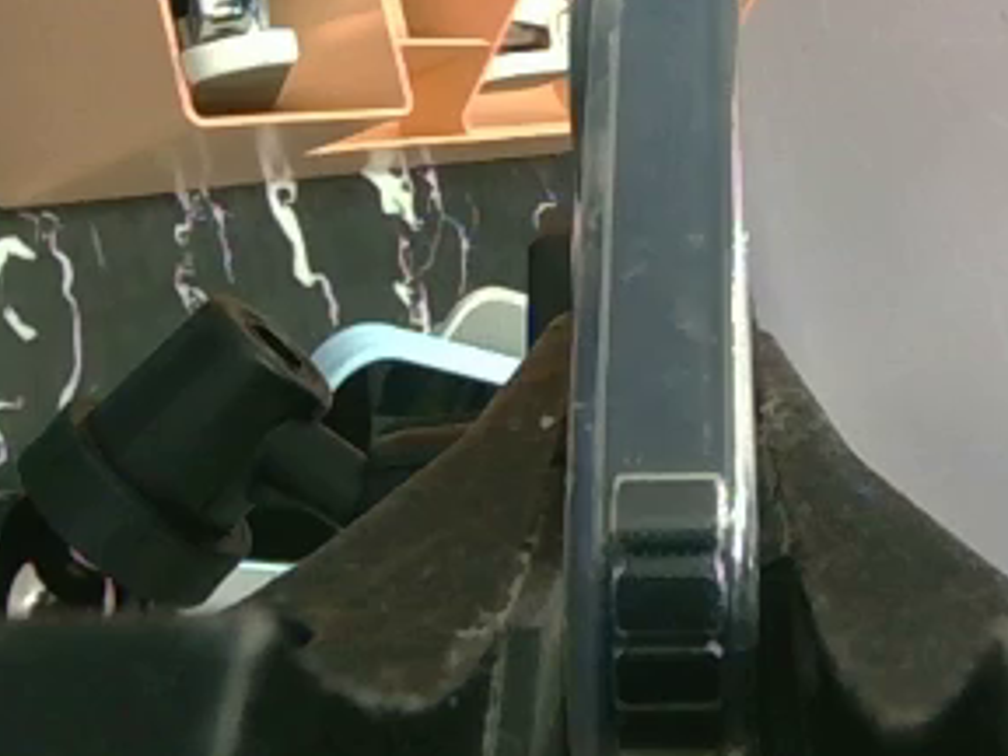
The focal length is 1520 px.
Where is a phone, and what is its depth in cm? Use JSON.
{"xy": [663, 131], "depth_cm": 10.0}
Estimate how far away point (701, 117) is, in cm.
10.1
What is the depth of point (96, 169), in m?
0.40
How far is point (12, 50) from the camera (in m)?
0.41
